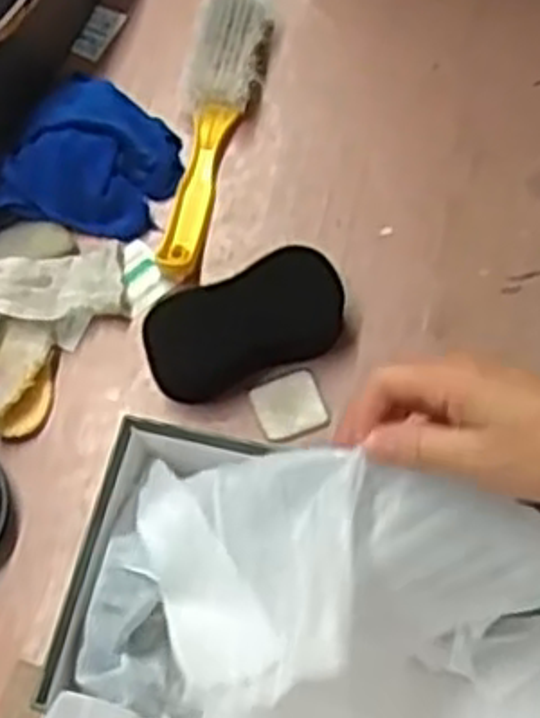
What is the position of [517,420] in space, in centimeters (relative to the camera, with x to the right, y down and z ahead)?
(11.0, 2.7, 49.4)

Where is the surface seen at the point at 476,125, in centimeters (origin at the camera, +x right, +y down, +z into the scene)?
(14.5, -16.5, 77.5)

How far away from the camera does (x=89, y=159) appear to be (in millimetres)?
745

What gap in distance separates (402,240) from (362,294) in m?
0.050

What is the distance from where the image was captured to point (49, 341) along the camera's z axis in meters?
0.711

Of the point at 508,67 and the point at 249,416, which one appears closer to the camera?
the point at 249,416

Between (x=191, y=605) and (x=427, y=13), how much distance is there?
490 millimetres

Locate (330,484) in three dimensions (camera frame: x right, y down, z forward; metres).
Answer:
(0.029, 0.060, 0.539)

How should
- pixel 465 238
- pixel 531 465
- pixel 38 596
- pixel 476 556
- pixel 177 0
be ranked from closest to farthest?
1. pixel 531 465
2. pixel 476 556
3. pixel 38 596
4. pixel 465 238
5. pixel 177 0

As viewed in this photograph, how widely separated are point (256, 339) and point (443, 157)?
0.191 meters

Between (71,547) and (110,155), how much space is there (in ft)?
0.855

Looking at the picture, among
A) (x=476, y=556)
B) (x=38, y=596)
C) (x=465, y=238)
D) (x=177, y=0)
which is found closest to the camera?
(x=476, y=556)

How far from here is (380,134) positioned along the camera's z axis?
0.776 m

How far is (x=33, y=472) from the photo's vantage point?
0.690 meters

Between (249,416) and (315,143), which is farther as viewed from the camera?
(315,143)

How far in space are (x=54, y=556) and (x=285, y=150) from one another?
1.035ft

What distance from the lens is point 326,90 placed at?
791 millimetres

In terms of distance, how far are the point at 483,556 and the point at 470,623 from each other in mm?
39

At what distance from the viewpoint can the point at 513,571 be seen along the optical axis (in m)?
0.555

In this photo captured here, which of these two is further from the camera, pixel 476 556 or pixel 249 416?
pixel 249 416

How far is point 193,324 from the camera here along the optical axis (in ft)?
2.294

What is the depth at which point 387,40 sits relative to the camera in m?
0.808

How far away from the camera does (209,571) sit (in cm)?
54.4
